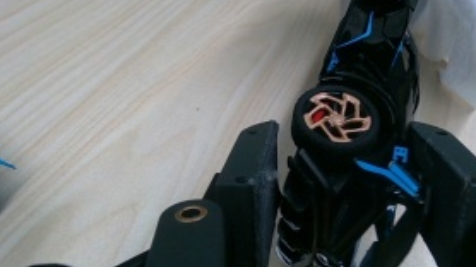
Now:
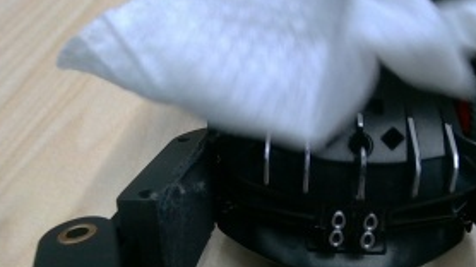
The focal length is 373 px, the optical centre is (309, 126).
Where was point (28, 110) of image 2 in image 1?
[91, 119]
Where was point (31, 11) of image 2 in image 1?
[97, 39]
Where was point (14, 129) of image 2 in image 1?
[79, 132]
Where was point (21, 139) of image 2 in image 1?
[84, 141]
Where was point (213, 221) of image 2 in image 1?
on the gripper
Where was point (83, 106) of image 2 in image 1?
[137, 123]
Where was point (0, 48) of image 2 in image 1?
[70, 66]
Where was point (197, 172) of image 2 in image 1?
on the gripper
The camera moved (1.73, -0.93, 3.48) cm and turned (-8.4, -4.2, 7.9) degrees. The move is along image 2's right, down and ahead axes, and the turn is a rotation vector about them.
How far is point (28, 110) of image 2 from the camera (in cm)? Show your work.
In image 1: (91, 119)
Lens distortion: small
Without the rotation = (91, 119) rotated by (8.4, 4.2, -7.9) degrees = (122, 93)
Shift in x = 122 - 28 = 94 px
Pixels from centre = 122 - 309 = -187 px
Depth = (focal length × move right - pixels from centre × move ahead) / shift = (373 × 1.73 - (-187) × 3.48) / 94 = (645.29 - (-650.76)) / 94 = 1296.05 / 94 = 13.8 cm
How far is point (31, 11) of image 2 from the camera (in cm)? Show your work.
In image 1: (97, 39)
Lens distortion: small
Without the rotation = (97, 39) rotated by (8.4, 4.2, -7.9) degrees = (111, 13)
Shift in x = 111 - 31 = 80 px
Pixels from centre = 111 - 309 = -198 px
Depth = (focal length × move right - pixels from centre × move ahead) / shift = (373 × 1.73 - (-198) × 3.48) / 80 = (645.29 - (-689.04)) / 80 = 1334.33 / 80 = 16.7 cm
